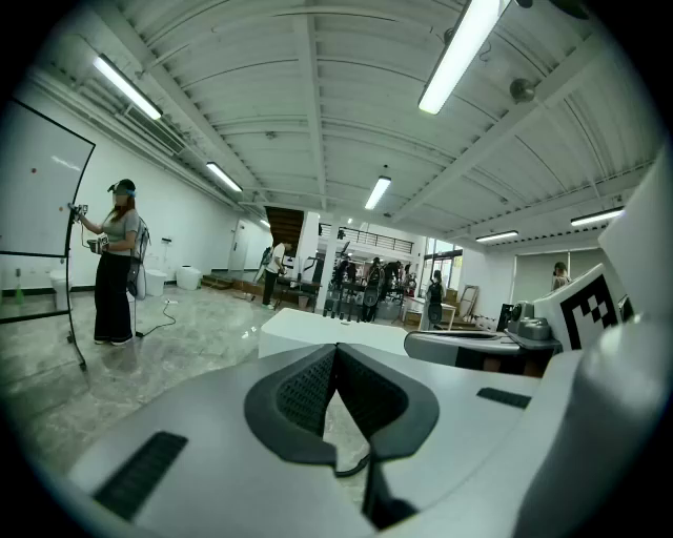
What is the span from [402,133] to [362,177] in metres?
1.293

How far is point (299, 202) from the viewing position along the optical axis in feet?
14.859

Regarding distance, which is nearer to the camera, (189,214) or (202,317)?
(202,317)

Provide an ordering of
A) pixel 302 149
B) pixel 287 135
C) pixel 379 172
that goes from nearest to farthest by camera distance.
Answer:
1. pixel 287 135
2. pixel 302 149
3. pixel 379 172

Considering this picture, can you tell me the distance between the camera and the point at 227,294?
355.1cm

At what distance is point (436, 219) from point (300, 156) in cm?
385.9

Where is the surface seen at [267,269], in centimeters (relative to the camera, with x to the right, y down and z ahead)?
(-150.0, 0.9, 337.0)

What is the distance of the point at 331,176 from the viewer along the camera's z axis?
2985 millimetres

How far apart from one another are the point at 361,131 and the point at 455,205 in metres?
2.731

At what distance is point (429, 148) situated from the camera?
170.4cm

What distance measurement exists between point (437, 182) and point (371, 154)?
119.2 centimetres

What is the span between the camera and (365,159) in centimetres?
230.3

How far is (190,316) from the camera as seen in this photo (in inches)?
75.52

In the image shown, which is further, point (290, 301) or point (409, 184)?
point (290, 301)

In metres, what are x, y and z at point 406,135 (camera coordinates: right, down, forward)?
(0.907, -1.725, 1.593)

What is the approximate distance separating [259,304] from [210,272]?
248.3 centimetres

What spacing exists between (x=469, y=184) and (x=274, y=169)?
3.789m

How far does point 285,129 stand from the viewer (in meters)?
1.802

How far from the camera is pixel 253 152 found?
93.37 inches

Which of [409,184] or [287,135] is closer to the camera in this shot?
[287,135]

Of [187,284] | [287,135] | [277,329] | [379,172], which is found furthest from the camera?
[187,284]

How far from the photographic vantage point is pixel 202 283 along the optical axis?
377.4 cm

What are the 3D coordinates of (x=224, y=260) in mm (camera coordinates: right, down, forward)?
(-3923, -321, 4989)
